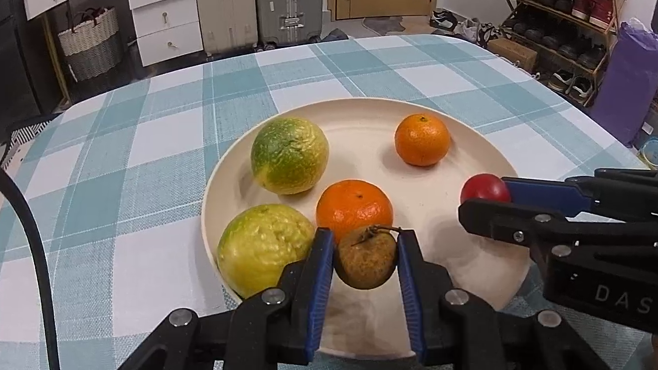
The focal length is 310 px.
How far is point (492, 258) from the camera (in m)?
0.19
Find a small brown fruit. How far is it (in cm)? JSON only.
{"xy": [366, 258], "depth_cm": 11.2}
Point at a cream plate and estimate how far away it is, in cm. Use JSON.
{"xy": [373, 136], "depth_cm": 30.3}
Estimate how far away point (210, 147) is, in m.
0.29
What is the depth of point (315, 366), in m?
0.15
